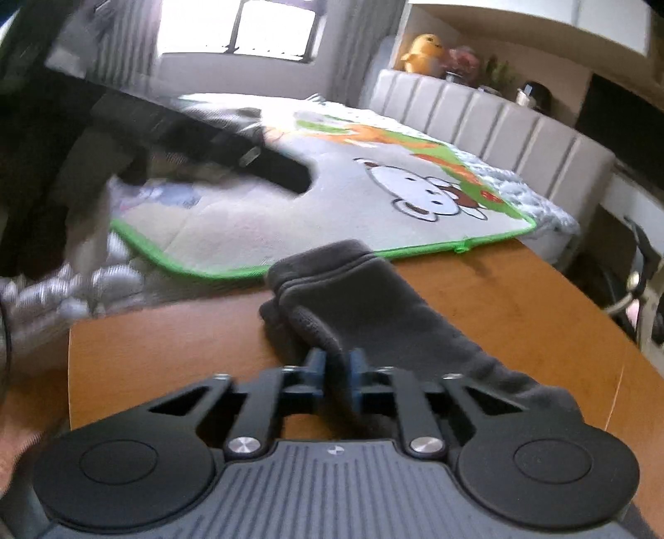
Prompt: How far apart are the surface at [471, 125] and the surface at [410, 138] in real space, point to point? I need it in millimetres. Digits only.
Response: 534

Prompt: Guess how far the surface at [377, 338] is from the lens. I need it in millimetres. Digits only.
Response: 190

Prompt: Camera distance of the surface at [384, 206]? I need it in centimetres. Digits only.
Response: 39.5

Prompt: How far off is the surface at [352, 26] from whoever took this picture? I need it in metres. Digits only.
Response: 1.940

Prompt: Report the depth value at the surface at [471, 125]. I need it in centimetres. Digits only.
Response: 125.1

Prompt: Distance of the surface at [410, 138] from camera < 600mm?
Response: No.

